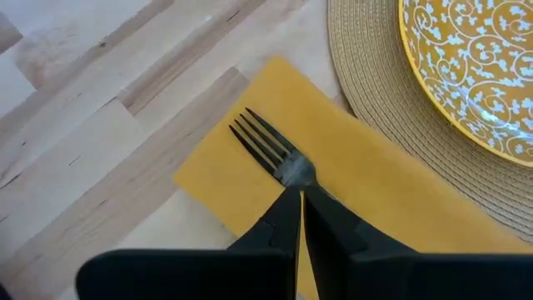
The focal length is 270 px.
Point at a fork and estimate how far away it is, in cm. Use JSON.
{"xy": [284, 162], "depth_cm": 18.6}
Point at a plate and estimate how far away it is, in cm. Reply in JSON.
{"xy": [467, 37], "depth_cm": 20.5}
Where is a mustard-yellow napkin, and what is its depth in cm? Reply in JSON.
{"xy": [381, 182], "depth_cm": 18.6}
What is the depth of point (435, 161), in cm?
19.2
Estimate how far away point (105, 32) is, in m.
0.204
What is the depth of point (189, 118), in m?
0.194
